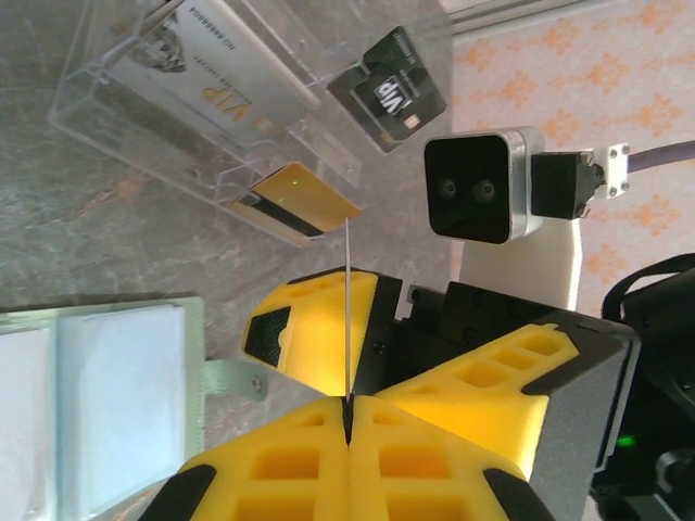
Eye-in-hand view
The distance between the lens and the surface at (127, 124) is 22.1 centimeters.
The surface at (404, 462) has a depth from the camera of 7.2 centimeters.
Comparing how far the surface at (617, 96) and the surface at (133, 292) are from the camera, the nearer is the surface at (133, 292).
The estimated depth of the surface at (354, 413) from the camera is 8.2 centimeters.
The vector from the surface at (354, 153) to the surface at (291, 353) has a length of 29.9 centimeters.
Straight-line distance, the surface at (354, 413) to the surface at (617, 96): 73.2 centimeters.
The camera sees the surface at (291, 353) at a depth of 16.1 centimeters.
